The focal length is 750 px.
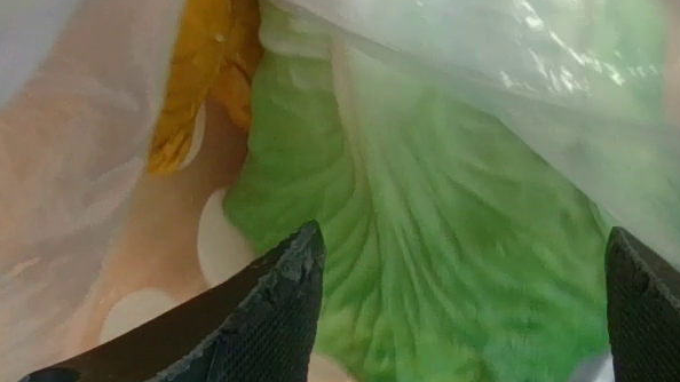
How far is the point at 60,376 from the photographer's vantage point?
82 mm

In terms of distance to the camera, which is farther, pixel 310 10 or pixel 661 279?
pixel 310 10

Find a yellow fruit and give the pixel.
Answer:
(210, 60)

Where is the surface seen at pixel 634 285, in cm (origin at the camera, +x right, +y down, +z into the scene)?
(4.8, 1.5, 11.5)

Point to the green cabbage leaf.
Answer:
(448, 231)

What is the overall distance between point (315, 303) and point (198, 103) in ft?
0.28

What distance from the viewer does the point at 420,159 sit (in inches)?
6.91

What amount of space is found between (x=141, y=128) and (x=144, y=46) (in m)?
0.02

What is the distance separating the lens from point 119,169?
21.1cm

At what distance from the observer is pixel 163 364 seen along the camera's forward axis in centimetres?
8.5

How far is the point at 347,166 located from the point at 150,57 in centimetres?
6.2

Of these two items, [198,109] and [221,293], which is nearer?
[221,293]

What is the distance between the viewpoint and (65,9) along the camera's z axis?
7.81 inches

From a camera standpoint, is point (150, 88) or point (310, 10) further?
point (150, 88)

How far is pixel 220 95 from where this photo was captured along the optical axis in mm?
210

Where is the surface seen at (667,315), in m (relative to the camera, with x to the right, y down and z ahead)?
(0.044, 0.017, 0.096)

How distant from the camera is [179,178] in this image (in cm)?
22.2

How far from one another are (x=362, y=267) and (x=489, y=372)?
4.1cm

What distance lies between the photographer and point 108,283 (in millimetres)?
217
